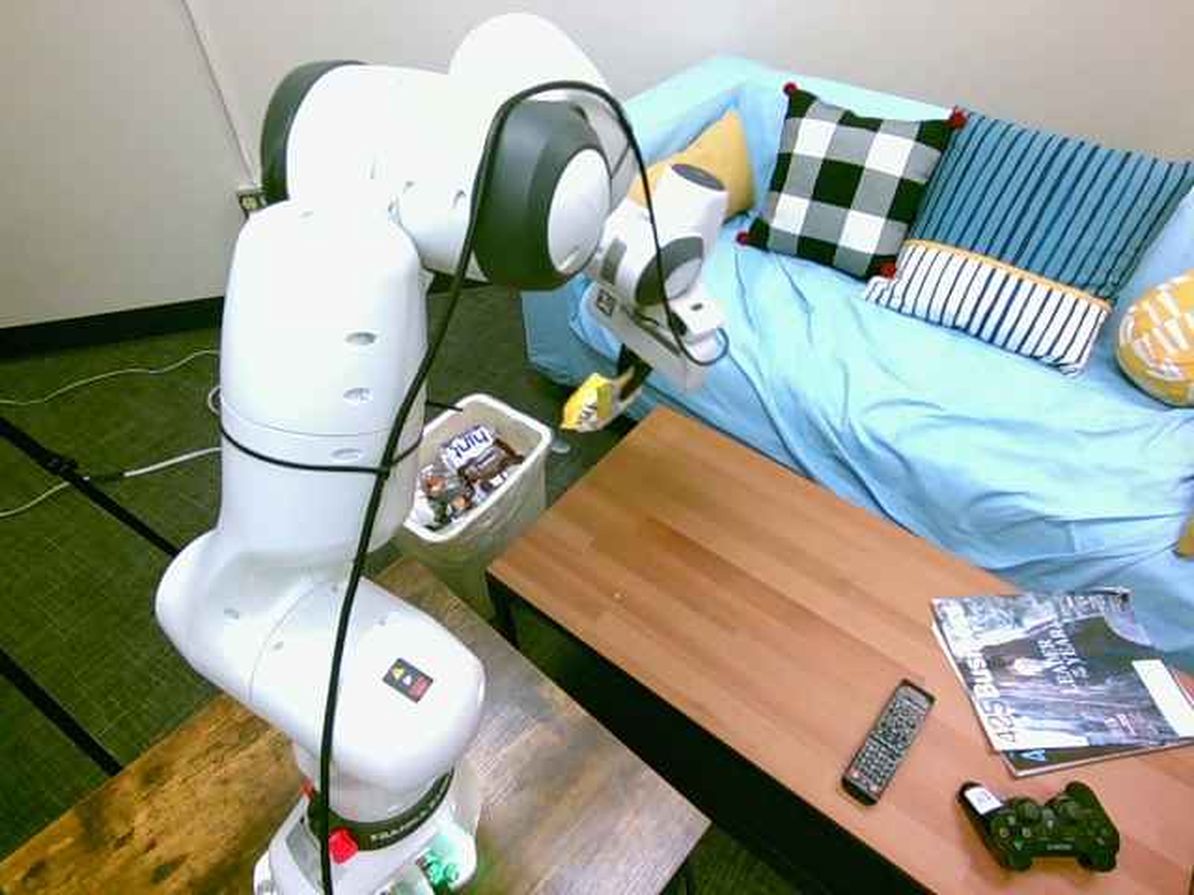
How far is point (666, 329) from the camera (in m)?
0.906
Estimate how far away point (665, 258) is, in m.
0.763
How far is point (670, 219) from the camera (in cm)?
77.7
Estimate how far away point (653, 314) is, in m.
0.898
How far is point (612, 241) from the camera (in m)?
0.774
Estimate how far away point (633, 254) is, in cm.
76.6
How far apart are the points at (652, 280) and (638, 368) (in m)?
0.237
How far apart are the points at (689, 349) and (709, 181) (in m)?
0.197
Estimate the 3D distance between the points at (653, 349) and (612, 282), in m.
0.175
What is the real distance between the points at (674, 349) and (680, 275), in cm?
14.9
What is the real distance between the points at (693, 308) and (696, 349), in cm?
5.0
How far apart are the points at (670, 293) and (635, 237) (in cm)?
7.6
